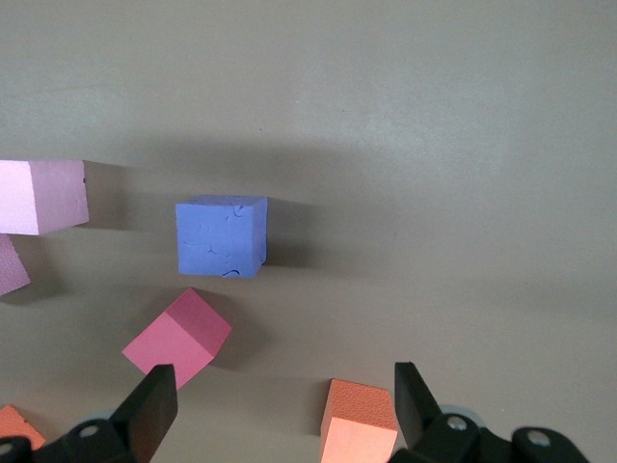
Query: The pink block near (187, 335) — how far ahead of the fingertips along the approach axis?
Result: Approx. 15.2cm.
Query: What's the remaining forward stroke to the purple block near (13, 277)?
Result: Estimated 20.4cm.
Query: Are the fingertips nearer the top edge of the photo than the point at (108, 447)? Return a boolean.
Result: True.
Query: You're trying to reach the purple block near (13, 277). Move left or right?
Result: I'd say left.
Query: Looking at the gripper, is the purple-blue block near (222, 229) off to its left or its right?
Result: Should be left.
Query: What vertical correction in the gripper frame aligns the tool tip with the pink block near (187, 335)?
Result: Move the gripper 4.6cm down.
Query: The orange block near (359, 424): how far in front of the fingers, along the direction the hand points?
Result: 14.8cm ahead.
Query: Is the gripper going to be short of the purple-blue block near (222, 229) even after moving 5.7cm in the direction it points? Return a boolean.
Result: True
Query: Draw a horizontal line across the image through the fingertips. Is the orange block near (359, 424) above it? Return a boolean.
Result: False.
